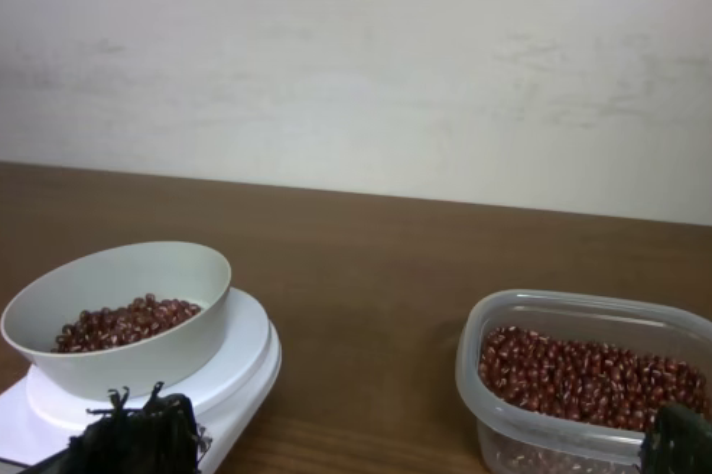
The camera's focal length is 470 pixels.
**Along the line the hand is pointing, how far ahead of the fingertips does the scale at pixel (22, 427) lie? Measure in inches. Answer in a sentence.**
Moving straight along its axis, the tool tip reaches the level of the scale at pixel (22, 427) after 5.1 in.

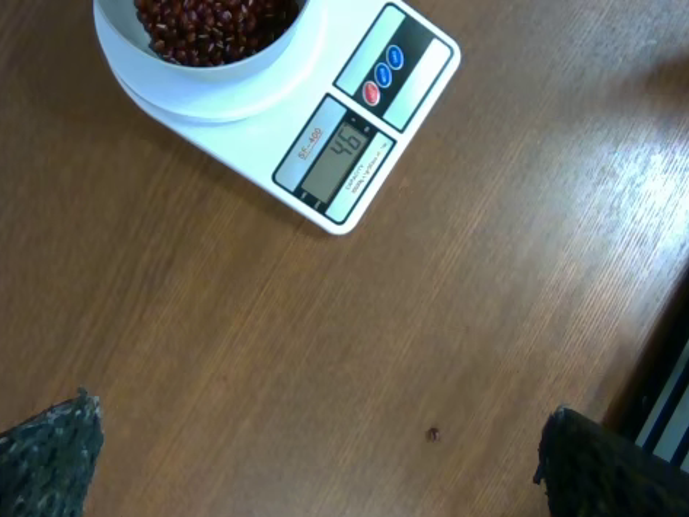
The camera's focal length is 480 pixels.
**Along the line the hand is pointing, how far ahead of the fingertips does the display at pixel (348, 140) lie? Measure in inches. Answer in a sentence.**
Moving straight along its axis, the tool tip reaches the level of the display at pixel (348, 140) after 9.5 in.

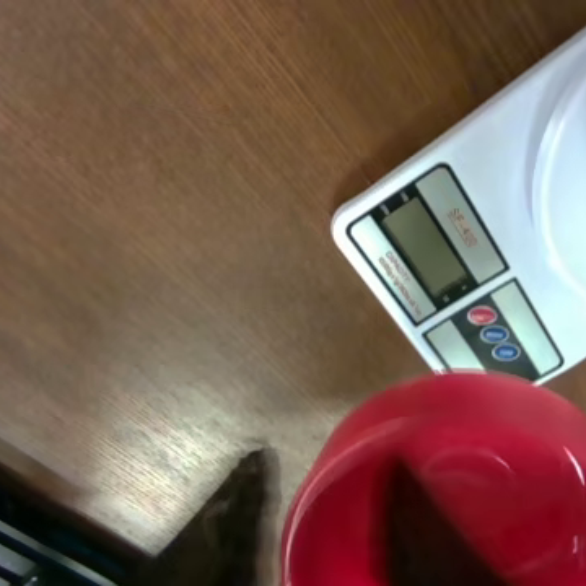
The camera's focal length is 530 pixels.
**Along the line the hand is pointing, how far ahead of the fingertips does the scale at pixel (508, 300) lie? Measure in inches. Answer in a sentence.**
Moving straight along its axis, the tool tip reaches the level of the scale at pixel (508, 300) after 6.9 in.

